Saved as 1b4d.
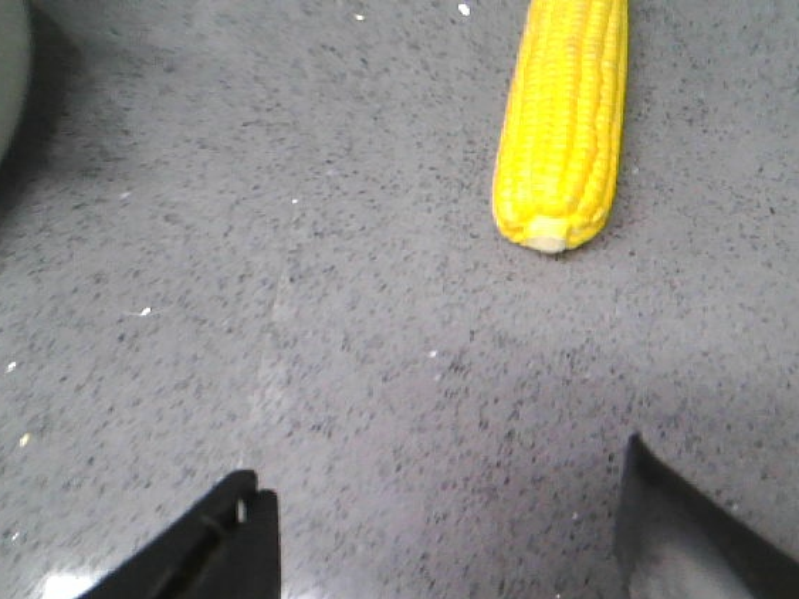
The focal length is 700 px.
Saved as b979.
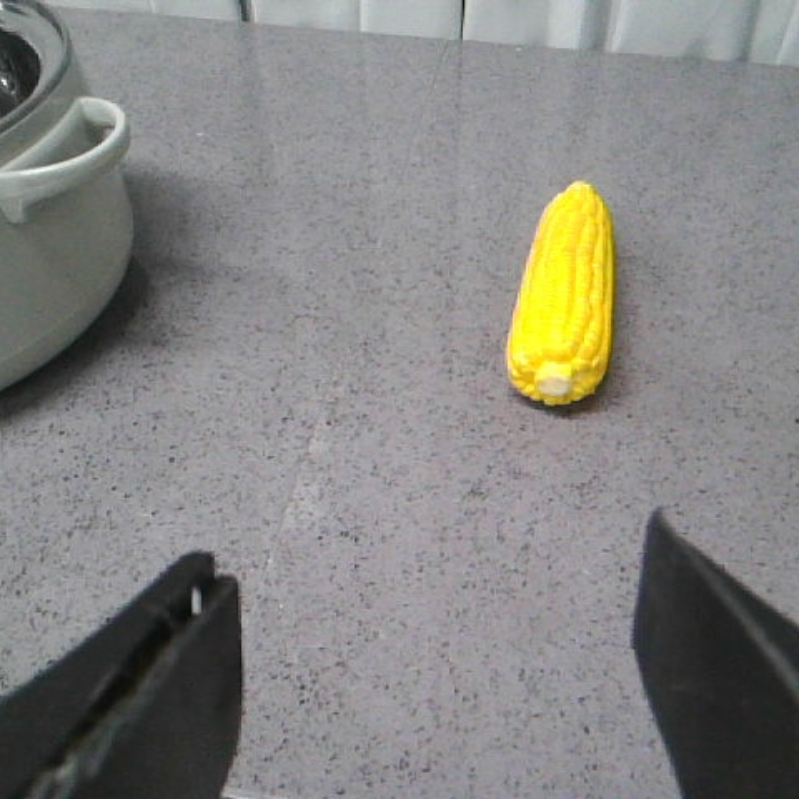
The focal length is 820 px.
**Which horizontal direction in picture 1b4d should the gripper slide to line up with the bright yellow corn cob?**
Right

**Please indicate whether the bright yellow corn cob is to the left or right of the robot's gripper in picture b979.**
Right

